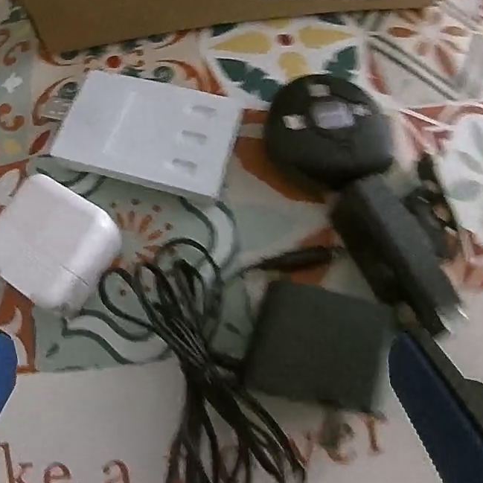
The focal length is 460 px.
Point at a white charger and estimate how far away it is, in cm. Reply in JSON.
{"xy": [52, 242], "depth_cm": 16.6}
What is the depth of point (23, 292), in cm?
15.9
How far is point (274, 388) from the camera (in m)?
0.143
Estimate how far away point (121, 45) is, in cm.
23.6
